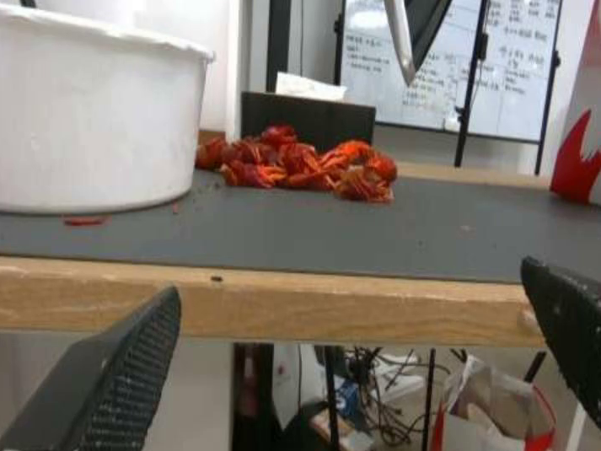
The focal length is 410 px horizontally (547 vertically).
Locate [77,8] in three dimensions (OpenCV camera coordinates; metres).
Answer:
(-0.410, -0.300, 0.780)

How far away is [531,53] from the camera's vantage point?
2.77 metres

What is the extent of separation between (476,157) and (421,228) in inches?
116.78

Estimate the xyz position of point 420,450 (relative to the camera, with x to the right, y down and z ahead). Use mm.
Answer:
(404, 568, 1340)

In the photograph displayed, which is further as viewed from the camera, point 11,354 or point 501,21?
point 501,21

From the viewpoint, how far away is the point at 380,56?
261.2cm

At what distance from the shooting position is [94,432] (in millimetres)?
74

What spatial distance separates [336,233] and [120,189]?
0.15 meters

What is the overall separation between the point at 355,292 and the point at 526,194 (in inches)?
18.75

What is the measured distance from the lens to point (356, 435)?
4.023ft

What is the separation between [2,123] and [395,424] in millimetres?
1422

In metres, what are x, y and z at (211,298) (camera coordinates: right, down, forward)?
(-0.042, 0.027, 0.198)

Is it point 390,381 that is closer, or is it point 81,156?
point 81,156

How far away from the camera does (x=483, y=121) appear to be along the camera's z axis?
9.220 ft

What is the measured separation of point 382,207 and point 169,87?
0.666ft

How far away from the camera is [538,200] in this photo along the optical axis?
1.755 feet

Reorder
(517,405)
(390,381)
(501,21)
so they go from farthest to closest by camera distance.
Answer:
1. (501,21)
2. (390,381)
3. (517,405)

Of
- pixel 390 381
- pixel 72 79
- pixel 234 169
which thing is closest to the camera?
pixel 72 79

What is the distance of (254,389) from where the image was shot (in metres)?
1.15

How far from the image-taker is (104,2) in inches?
30.80

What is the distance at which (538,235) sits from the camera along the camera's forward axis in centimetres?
35.3

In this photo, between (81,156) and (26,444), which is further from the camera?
(81,156)

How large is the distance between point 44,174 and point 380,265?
20.8 centimetres
